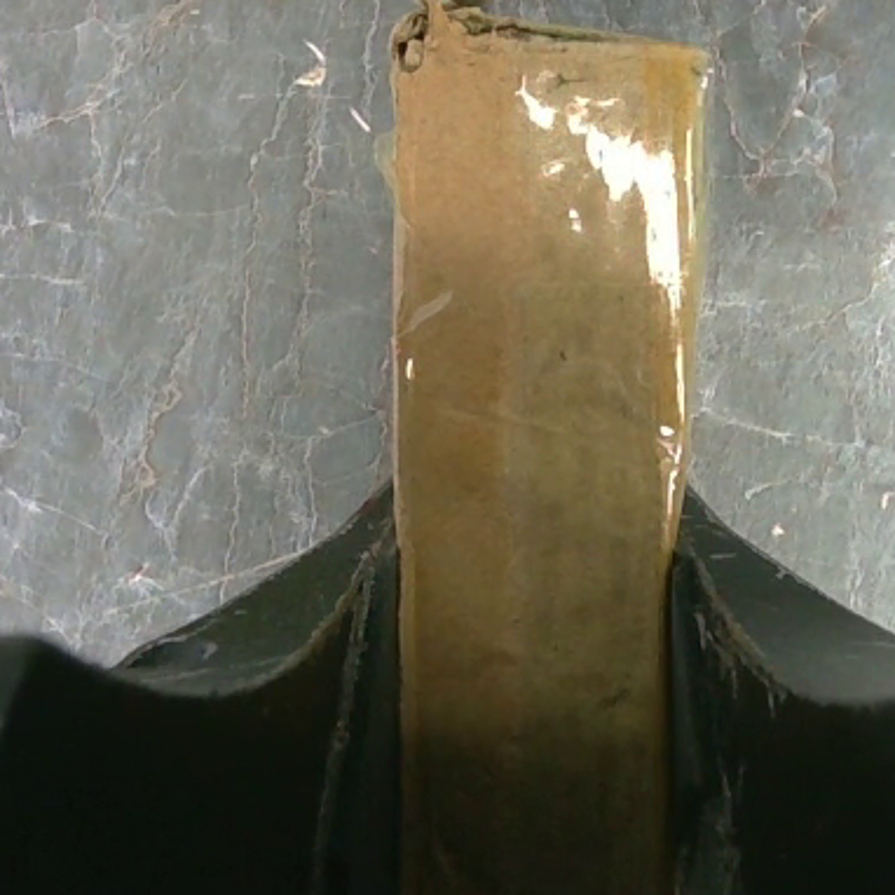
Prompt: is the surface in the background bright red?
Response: no, it's grey

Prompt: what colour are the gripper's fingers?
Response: the gripper's fingers are black.

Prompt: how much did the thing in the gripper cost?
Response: can't tell from the photo

